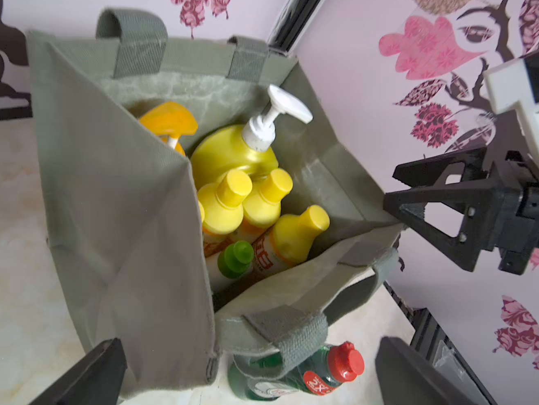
The green cap near (x=235, y=259) has a width of 41 mm.
